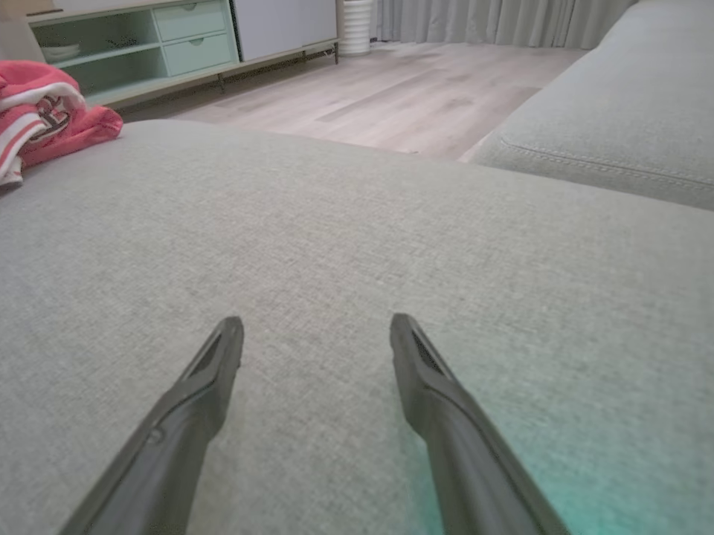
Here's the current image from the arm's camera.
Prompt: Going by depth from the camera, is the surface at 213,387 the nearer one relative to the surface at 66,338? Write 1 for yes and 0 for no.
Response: 1

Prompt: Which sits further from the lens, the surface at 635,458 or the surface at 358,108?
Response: the surface at 358,108

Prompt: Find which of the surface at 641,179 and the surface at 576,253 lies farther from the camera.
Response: the surface at 641,179

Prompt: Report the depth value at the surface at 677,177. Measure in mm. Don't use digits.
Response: three hundred fifty millimetres

